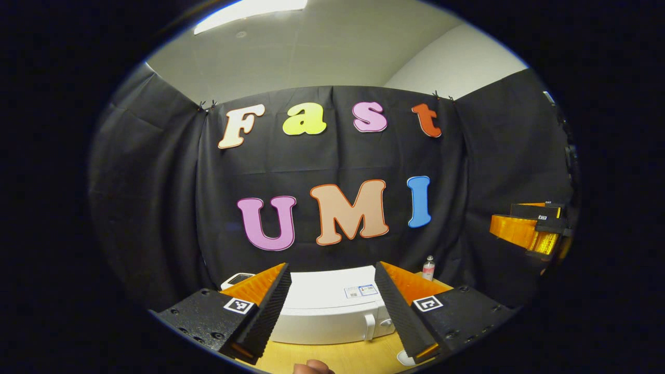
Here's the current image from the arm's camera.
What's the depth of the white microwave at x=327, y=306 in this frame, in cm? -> 30.5
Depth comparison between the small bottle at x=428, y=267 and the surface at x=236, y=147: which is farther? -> surface at x=236, y=147
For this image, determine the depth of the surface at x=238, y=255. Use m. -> 0.670
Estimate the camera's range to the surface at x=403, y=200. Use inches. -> 28.9
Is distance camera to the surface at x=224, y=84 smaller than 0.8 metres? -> no
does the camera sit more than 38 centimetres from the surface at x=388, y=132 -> yes
